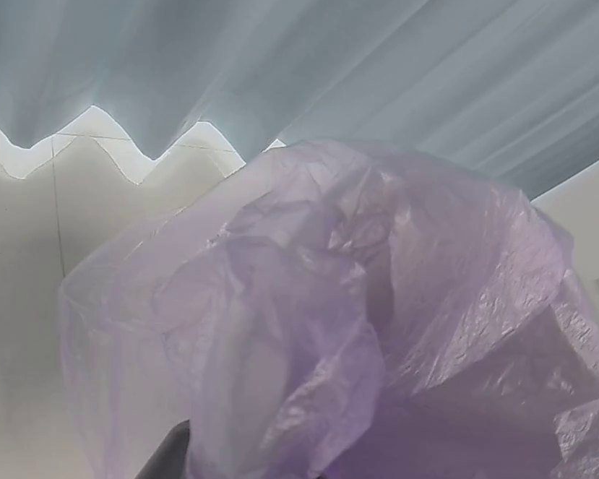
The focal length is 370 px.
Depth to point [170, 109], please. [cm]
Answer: It's 49.7 centimetres away.
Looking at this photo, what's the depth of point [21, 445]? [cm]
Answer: Roughly 31.2 centimetres from the viewpoint.
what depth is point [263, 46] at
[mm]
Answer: About 556 millimetres from the camera.
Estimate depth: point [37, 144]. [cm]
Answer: Roughly 47.8 centimetres.
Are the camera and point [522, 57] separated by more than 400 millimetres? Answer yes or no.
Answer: yes
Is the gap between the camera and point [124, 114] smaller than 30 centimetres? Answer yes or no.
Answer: no
